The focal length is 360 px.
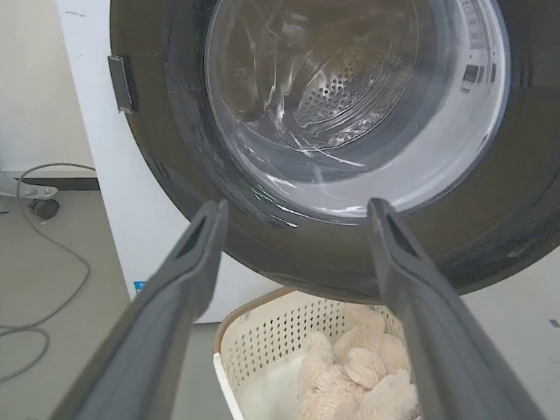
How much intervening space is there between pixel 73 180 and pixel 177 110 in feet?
2.658

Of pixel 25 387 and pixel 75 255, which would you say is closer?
pixel 25 387

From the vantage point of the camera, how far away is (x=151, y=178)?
1.604 ft

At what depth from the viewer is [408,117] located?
1.605ft

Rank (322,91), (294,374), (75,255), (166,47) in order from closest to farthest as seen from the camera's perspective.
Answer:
1. (166,47)
2. (322,91)
3. (294,374)
4. (75,255)

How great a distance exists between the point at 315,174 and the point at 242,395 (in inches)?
14.30

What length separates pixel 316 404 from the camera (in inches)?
17.68

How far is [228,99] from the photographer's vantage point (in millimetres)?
455

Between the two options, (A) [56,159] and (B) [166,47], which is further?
(A) [56,159]

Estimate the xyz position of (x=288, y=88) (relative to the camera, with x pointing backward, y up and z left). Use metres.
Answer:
(-0.474, 0.165, -0.011)

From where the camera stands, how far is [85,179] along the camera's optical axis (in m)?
1.066

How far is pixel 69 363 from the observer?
635mm

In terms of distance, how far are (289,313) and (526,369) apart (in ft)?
1.456

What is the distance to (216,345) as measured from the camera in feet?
1.598

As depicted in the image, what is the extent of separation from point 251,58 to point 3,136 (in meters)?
0.899

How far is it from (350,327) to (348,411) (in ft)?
0.658

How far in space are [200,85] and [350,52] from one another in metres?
0.198

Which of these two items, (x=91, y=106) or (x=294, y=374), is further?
(x=294, y=374)

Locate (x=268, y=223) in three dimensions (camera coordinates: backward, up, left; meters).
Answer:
(-0.474, -0.018, 0.016)

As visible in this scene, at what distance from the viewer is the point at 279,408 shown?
570mm

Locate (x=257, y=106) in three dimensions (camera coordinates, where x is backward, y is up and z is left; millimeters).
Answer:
(-478, 140, 30)

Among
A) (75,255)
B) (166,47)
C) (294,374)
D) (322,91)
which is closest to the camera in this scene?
(166,47)

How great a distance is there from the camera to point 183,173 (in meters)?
0.455
